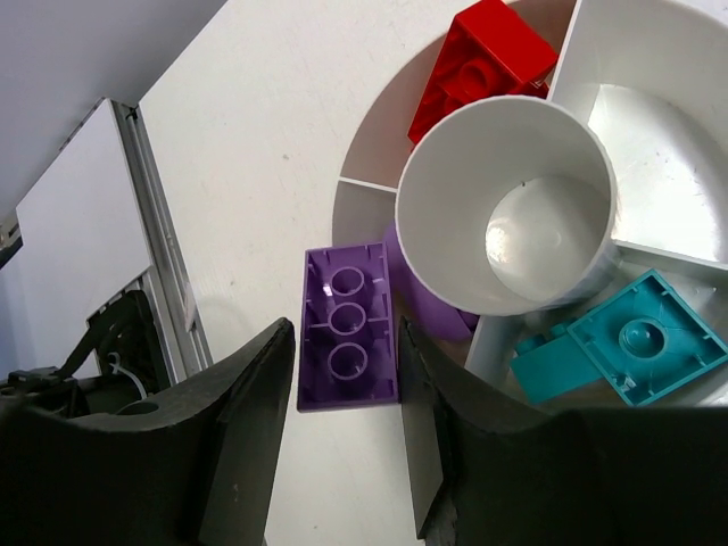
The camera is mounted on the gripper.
(1) How far back from the point at 171,345 is the point at 18,180 along the optical axis? Round it. Answer in a sentence.
Solution: The gap is 12 centimetres.
(2) How far back from the point at 705,56 is the point at 254,229 along the optical axis? Round it. Answer in a sentence.
Solution: The gap is 21 centimetres.
(3) How far back from the point at 209,518 is the point at 342,372 along the optical axis? Round it. Answer in a sentence.
Solution: The gap is 7 centimetres.
